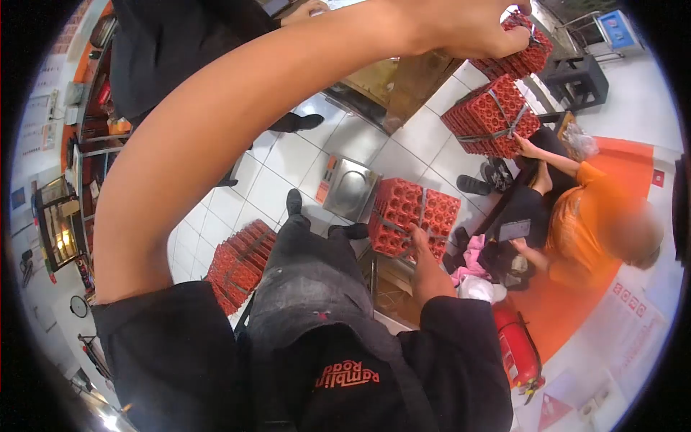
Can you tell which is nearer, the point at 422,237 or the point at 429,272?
the point at 429,272

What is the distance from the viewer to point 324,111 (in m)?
1.289

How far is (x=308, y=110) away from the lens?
1.253 meters

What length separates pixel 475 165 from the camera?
4.077ft

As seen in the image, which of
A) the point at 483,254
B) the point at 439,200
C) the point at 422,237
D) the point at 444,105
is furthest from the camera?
the point at 444,105

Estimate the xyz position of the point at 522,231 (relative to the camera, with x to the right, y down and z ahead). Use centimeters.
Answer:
(69.7, 8.5, 70.5)

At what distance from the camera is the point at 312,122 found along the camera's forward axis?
1279mm

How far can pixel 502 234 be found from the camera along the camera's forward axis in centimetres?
72.9

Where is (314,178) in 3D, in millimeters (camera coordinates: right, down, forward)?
(-233, -203, 1369)

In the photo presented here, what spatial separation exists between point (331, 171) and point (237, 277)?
0.815 m

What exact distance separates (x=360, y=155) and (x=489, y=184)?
856mm

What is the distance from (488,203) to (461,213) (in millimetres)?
206

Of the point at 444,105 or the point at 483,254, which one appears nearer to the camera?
the point at 483,254

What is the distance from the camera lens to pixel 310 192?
138.0 cm

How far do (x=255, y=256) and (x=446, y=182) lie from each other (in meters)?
1.229

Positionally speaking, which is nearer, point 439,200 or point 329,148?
point 439,200

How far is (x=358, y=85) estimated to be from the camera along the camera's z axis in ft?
1.672

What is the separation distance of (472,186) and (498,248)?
54.0 cm

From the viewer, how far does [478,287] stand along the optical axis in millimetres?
805

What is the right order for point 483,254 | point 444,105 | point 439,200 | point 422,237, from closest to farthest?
1. point 422,237
2. point 439,200
3. point 483,254
4. point 444,105

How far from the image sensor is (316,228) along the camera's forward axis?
53.51 inches

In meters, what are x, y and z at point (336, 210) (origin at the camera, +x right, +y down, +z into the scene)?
(-0.091, -0.003, 1.339)

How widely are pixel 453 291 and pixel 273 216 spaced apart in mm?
1314
